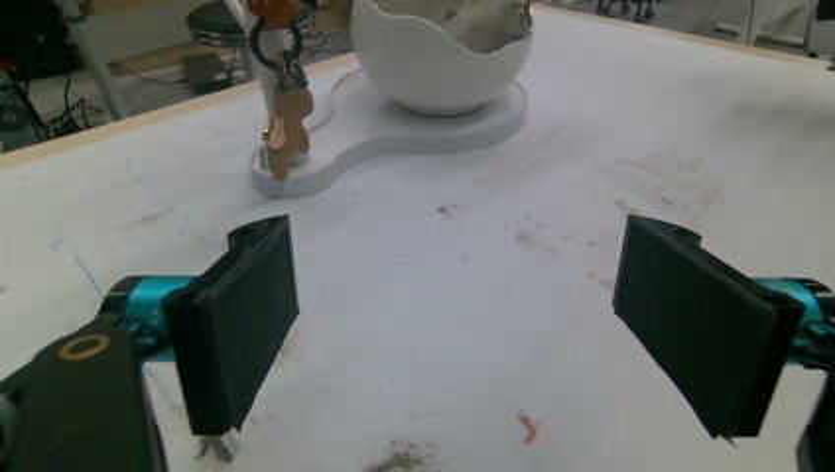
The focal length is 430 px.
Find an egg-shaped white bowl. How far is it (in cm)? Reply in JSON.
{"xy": [442, 50], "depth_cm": 27.5}
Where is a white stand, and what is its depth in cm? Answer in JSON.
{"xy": [361, 126], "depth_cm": 32.1}
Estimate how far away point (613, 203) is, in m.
0.272
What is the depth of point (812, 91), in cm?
42.5
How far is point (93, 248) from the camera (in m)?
0.234
